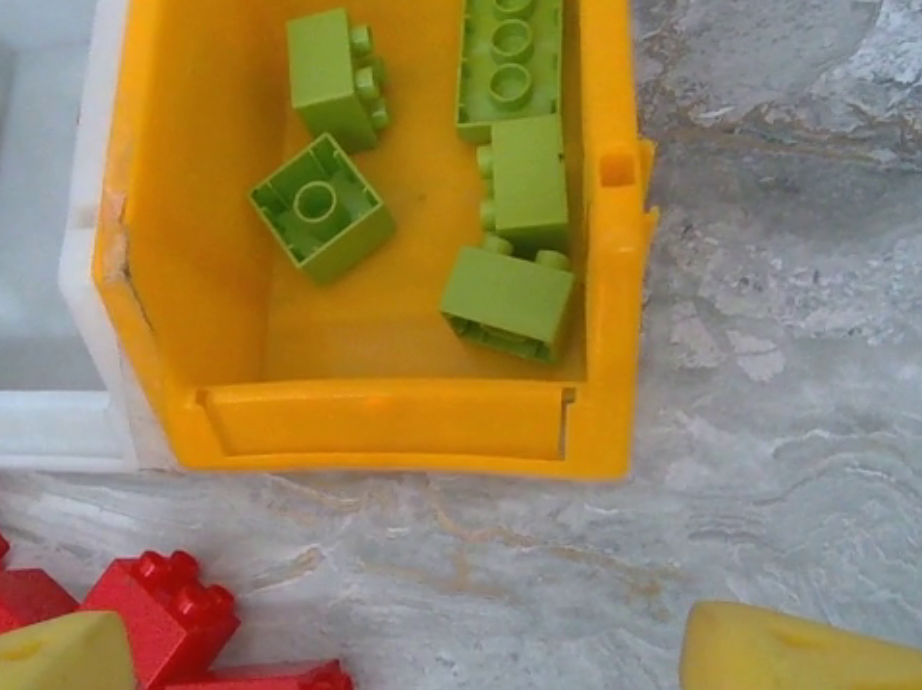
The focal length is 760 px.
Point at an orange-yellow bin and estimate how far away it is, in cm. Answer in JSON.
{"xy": [195, 263], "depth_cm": 20.0}
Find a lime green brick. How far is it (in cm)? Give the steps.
Location: (504, 301)
Edge pixels: (447, 282), (567, 312)
Size in pixels = √((567 − 447)² + (312 − 282)²) = 124 px
True size ≈ 3.2 cm
Depth = focal length × true size / size in pixels = 760 × 3.2 / 124 = 19.6 cm
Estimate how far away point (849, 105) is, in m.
0.22
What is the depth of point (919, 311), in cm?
20.0
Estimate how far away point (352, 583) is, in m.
0.22
